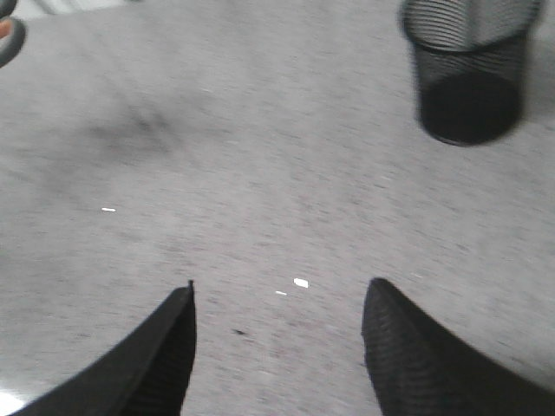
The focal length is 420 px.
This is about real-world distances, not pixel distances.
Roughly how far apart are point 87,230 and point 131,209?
0.161 feet

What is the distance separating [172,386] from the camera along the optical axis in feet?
0.29

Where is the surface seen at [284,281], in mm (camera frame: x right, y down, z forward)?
(3, 63, 323)

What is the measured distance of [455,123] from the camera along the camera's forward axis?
331mm

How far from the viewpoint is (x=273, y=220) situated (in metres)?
0.36

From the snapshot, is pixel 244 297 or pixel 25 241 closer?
pixel 244 297

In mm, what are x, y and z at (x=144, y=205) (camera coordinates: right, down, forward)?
(-133, 7, 416)

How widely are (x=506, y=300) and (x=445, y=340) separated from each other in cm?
21.9

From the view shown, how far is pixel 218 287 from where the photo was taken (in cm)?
33.9

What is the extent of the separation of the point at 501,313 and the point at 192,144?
0.32 metres

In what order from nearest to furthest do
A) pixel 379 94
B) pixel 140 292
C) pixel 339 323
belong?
pixel 339 323, pixel 140 292, pixel 379 94

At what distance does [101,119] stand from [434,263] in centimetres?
42.3

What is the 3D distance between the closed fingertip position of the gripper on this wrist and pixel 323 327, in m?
0.19

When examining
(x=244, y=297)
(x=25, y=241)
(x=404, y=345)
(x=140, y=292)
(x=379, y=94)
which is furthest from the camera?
(x=25, y=241)

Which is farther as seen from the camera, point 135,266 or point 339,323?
point 135,266

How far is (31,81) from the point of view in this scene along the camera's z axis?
636 mm

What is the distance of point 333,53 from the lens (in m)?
0.46

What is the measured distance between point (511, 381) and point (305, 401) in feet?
0.75

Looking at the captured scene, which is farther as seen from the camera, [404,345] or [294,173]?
[294,173]

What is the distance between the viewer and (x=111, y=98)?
543mm

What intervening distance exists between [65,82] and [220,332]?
0.47m

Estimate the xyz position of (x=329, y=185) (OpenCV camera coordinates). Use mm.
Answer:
(42, -11, 360)

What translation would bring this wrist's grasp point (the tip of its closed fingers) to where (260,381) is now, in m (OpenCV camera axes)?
(-0.014, 0.091, 0.170)

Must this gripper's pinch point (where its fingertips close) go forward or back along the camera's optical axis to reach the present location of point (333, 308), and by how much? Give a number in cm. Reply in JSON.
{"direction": "forward", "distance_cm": 18.2}

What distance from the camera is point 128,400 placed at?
0.07 meters

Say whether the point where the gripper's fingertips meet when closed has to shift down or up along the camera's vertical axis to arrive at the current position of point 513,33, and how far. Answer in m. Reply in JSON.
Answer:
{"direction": "up", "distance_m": 0.131}

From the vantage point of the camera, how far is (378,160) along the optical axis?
1.177 feet
